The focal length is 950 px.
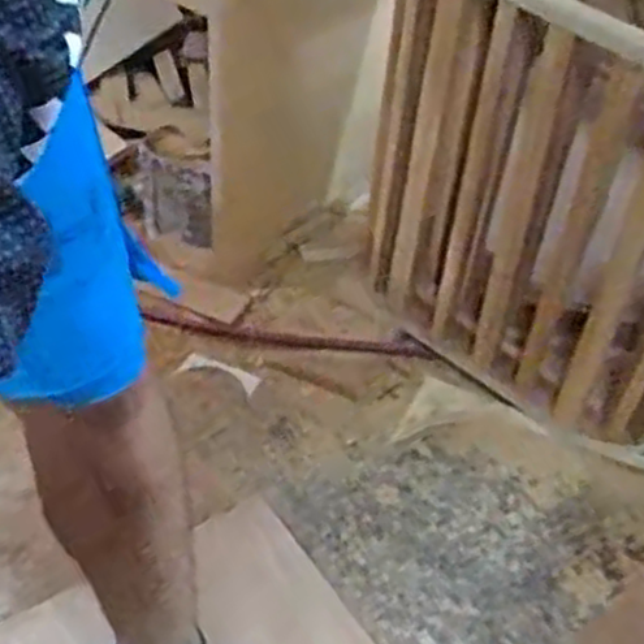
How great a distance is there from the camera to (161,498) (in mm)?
687

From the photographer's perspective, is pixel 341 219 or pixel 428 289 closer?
pixel 428 289

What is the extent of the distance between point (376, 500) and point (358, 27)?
2.026 feet

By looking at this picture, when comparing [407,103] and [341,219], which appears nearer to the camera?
[407,103]

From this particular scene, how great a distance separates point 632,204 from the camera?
37.77 inches

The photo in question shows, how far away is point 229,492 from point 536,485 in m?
0.348

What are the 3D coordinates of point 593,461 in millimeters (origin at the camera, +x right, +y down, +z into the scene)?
(332, 167, 1164)

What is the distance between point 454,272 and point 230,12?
41.1 cm

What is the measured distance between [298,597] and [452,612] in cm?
15.5

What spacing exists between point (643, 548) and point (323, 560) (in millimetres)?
355

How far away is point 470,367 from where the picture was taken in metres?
1.190

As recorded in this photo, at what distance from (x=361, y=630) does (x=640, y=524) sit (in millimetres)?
356

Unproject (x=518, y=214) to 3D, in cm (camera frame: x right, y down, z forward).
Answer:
(21.9, -12.0, 103.6)

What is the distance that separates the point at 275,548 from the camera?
1.019 meters

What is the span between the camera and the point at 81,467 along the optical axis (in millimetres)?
671

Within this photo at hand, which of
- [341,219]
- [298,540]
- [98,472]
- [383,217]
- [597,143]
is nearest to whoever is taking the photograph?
[98,472]

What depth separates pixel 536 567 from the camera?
1.031 m

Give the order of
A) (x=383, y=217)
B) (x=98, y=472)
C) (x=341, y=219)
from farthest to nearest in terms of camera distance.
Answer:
(x=341, y=219) > (x=383, y=217) > (x=98, y=472)

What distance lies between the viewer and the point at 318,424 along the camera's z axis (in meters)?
1.165

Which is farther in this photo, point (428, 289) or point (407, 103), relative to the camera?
point (428, 289)

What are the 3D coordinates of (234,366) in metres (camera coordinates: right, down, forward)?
(-0.108, 0.053, 1.217)

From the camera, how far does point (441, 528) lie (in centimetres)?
106.1

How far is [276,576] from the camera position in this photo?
3.258 feet
